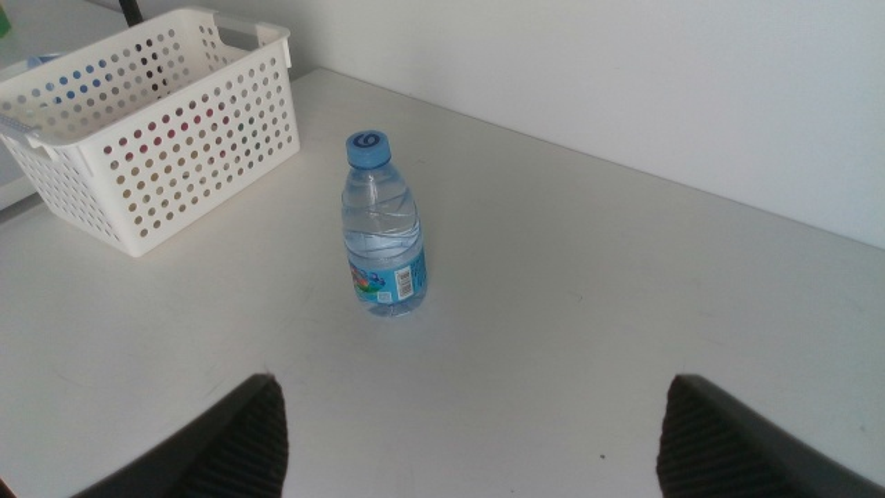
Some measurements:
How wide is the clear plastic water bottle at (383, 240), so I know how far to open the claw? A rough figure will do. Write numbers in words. Fifty-seven millimetres
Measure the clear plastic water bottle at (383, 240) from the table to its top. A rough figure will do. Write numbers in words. One hundred sixty-one millimetres
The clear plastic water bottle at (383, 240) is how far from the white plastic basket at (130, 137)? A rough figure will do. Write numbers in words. Two hundred fifty-four millimetres
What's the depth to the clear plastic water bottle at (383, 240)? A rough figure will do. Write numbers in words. Four hundred seventy-nine millimetres
